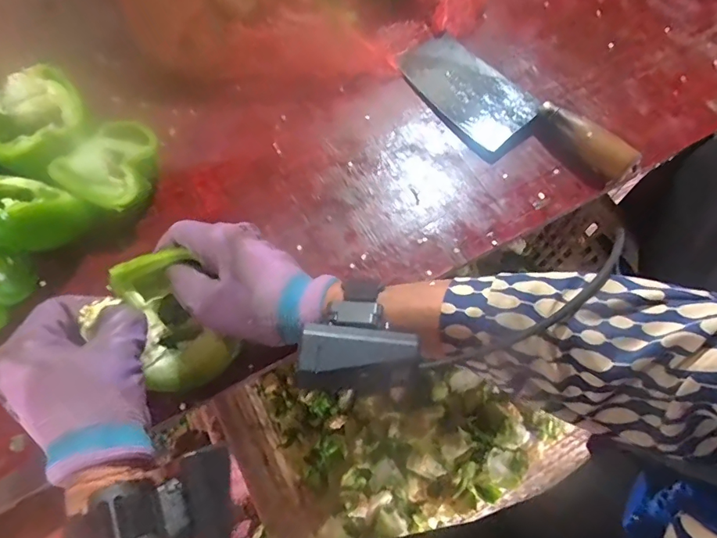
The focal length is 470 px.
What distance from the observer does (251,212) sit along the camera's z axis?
1.383ft

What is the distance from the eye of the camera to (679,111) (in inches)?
16.93

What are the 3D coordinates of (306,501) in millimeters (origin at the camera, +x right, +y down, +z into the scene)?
(-60, 273, 557)

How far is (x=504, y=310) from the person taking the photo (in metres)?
0.273

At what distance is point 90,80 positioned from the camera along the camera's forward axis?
0.507 metres

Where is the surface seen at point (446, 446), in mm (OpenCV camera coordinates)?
(102, 204, 534)

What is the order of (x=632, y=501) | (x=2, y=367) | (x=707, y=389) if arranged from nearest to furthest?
(x=707, y=389) < (x=2, y=367) < (x=632, y=501)

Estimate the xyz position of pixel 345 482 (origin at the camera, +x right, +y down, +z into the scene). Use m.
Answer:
(-0.014, 0.257, 0.568)

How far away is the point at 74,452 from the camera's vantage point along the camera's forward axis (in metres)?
0.257

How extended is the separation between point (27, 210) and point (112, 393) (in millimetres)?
165

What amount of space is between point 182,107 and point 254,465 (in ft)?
1.334

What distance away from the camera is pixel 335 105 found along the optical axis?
47.2 cm

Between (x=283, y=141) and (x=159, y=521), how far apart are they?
1.061 ft

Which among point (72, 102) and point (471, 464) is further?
point (471, 464)

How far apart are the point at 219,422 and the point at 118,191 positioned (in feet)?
0.985

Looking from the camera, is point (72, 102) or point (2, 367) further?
point (72, 102)

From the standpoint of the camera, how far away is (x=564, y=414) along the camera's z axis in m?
0.286

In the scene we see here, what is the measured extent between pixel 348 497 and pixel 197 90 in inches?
19.01

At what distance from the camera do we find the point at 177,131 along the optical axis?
1.535 feet

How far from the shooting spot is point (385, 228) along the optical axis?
401 millimetres

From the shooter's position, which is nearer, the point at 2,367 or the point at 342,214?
the point at 2,367

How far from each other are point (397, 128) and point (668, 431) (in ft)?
1.084

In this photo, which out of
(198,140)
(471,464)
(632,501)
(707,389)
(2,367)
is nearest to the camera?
(707,389)
